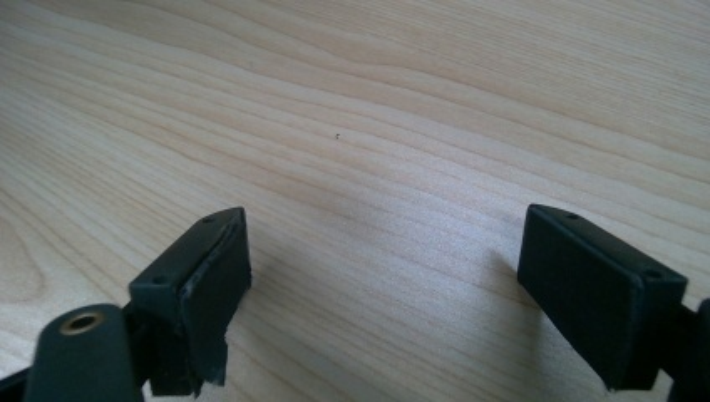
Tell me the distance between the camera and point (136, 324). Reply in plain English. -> The depth at point (136, 324) is 2.4 in.
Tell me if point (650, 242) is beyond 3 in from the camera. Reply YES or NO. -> YES.
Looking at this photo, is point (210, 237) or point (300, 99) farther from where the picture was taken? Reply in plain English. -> Of point (210, 237) and point (300, 99), the one with the larger depth is point (300, 99).
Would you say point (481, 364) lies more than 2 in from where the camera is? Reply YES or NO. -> YES.
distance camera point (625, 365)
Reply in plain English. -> From the lens, point (625, 365) is about 2.4 in away.
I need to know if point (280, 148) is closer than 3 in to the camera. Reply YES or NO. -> NO.
